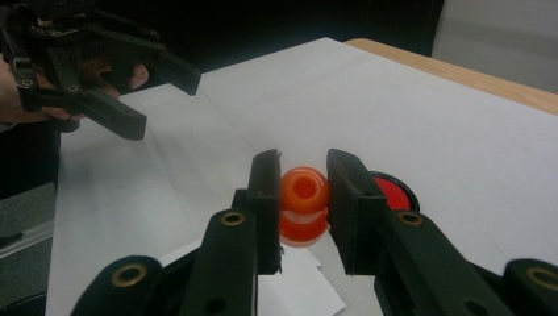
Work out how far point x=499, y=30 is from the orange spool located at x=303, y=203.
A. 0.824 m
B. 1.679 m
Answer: B
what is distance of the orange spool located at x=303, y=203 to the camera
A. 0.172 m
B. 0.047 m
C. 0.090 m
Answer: C
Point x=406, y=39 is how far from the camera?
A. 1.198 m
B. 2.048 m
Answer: A
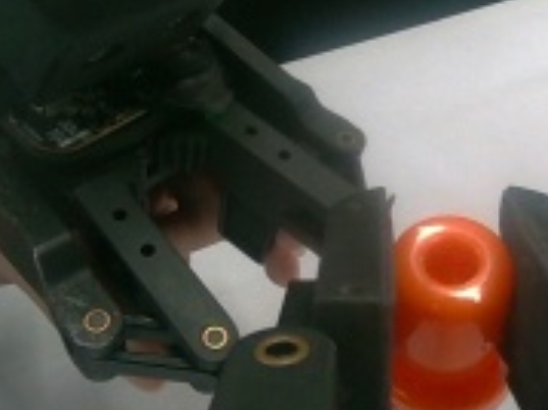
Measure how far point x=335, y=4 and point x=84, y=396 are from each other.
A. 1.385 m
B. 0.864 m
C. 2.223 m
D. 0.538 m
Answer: D
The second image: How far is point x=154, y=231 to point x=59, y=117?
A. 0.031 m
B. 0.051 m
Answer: A
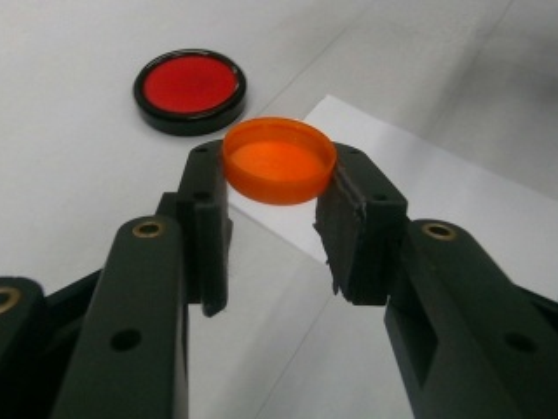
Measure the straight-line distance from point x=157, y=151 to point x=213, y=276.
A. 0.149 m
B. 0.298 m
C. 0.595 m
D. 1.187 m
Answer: A
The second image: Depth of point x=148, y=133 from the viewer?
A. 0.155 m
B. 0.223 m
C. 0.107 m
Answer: A
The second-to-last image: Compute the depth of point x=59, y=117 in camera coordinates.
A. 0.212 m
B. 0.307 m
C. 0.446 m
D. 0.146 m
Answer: D
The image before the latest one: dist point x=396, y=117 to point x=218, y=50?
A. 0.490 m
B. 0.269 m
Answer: B
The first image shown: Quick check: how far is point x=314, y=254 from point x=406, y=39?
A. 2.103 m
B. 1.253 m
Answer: B
